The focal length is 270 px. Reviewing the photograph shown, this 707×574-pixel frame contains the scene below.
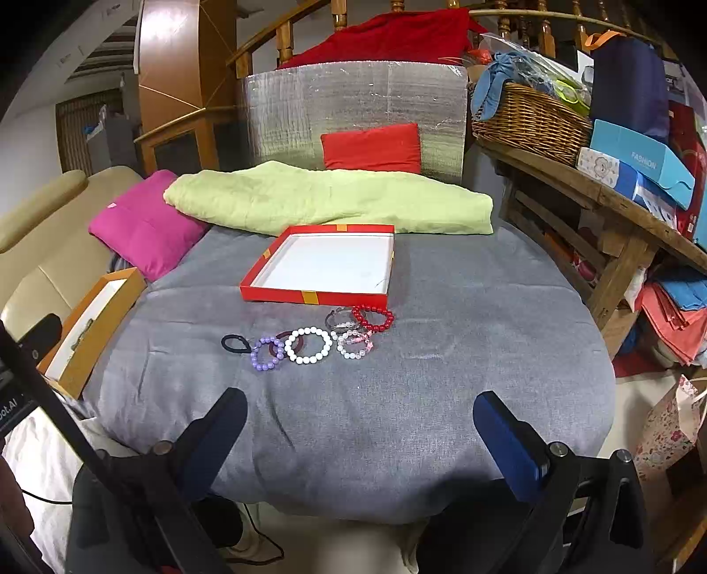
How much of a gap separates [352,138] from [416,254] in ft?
2.392

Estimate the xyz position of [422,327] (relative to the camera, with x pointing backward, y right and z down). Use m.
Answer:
(-0.404, 0.097, 0.025)

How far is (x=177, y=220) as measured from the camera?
2.022ft

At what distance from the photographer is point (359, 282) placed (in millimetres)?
490

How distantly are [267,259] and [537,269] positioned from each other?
61.2cm

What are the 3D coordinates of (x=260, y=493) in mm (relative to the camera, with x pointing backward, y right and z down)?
(-273, -126, 233)

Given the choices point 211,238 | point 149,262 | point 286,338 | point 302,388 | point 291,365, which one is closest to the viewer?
point 302,388

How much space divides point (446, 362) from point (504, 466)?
288 mm

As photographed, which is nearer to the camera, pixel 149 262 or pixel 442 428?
pixel 442 428

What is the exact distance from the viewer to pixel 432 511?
0.891ft

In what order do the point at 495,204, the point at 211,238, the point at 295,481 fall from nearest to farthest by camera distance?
the point at 295,481
the point at 211,238
the point at 495,204

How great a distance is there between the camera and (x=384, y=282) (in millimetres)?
491

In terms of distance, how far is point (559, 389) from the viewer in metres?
0.307

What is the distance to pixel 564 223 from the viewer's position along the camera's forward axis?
70.1cm

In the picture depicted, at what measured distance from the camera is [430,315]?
423 millimetres

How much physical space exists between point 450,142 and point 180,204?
3.444 feet

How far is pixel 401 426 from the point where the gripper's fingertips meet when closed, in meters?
0.202

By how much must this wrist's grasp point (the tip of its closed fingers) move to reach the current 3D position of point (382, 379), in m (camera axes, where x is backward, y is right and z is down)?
(-0.213, 0.030, 0.051)

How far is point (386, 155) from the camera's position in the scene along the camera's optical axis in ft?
3.161

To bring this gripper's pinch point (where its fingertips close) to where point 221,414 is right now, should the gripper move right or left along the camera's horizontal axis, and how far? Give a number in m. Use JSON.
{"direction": "left", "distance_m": 0.051}

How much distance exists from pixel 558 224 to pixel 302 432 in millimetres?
999

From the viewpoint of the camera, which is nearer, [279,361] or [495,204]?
[279,361]

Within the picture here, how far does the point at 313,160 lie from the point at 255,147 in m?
0.299

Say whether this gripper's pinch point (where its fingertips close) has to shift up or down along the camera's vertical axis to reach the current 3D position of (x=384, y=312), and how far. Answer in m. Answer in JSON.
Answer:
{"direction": "up", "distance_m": 0.035}

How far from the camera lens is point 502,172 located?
100.8 centimetres

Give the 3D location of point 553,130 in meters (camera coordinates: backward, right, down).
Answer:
(-0.467, 0.525, -0.488)

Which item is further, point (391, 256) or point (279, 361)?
point (391, 256)
